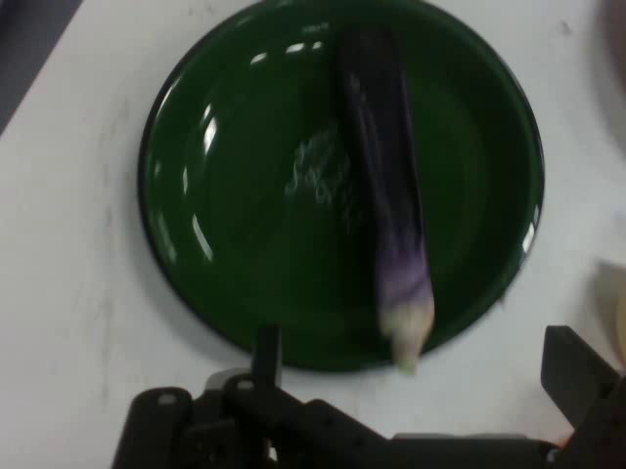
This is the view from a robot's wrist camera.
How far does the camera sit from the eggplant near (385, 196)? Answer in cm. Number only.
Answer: 31.6
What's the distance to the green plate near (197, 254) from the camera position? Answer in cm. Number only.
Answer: 33.7
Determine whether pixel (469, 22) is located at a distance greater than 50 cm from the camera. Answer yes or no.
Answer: No.
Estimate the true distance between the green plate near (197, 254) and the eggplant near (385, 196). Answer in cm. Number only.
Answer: 11.2
